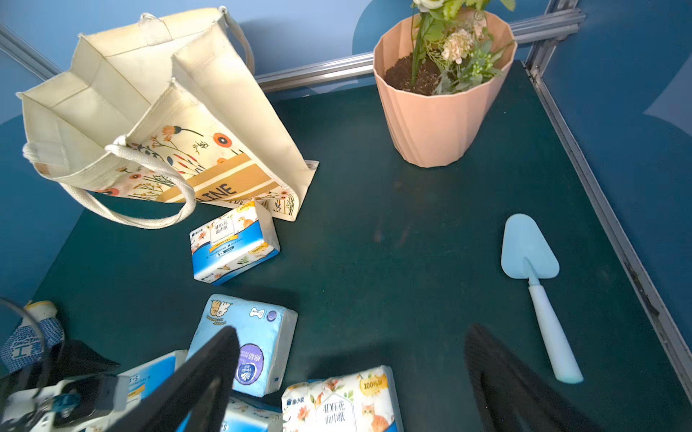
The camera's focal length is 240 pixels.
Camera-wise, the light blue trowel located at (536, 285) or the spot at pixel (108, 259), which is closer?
the light blue trowel located at (536, 285)
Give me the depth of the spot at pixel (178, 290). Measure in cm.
47.1 centimetres
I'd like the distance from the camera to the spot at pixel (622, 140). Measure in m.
0.378 metres
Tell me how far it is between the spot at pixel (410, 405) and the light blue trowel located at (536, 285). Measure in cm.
23.2 centimetres
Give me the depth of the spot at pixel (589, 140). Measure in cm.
43.6 centimetres
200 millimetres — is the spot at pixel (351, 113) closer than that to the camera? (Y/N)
N
